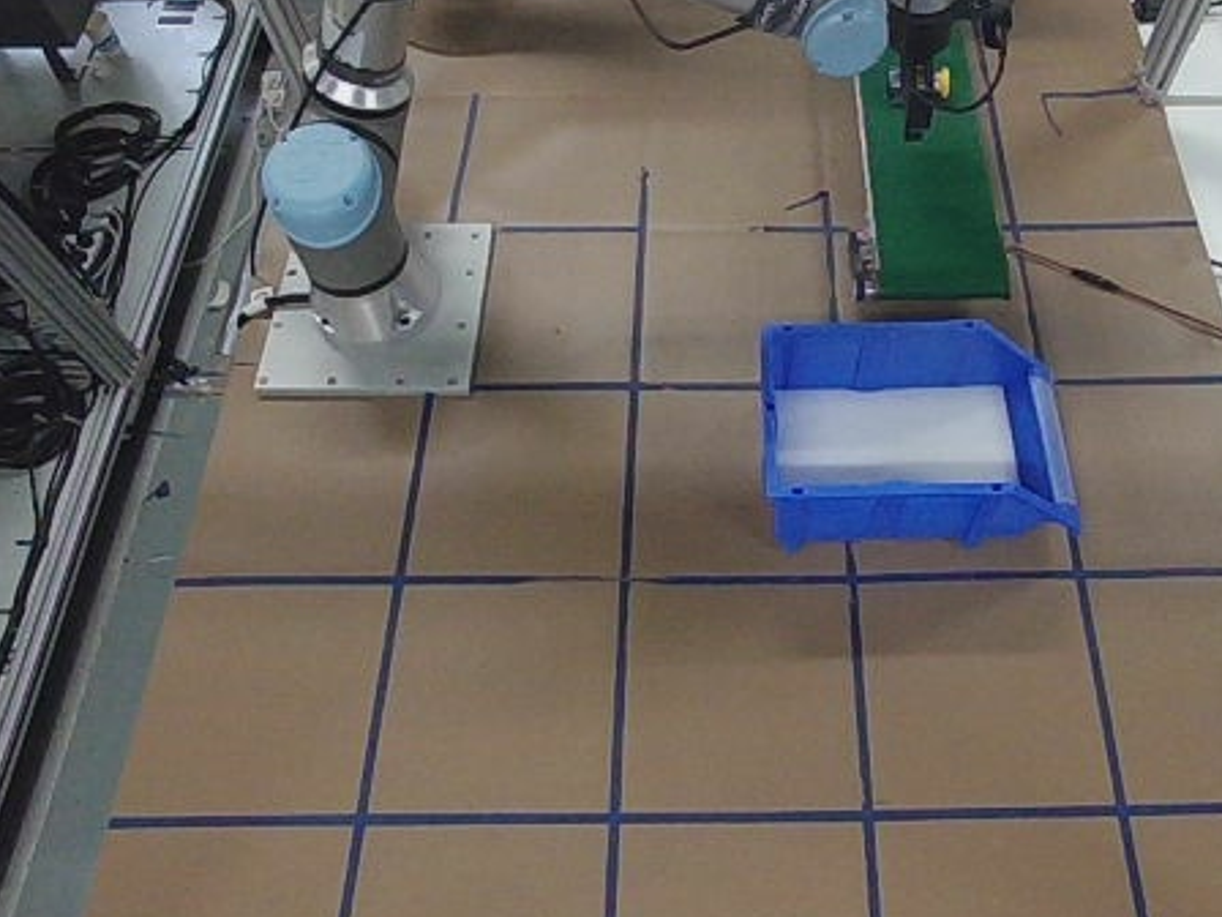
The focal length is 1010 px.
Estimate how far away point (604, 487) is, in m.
1.116
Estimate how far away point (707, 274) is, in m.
1.261
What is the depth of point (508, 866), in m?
0.927
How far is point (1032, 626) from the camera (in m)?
1.033
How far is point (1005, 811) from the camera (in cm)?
94.6
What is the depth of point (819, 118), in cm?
139.5
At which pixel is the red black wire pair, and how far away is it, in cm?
(1100, 285), 124.7 cm
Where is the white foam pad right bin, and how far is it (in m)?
(827, 435), 1.114 m
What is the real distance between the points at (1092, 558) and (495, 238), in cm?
81.6
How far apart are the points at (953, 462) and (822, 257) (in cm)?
33.8
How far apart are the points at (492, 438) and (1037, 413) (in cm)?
60.9
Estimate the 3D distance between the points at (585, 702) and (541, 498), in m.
0.236
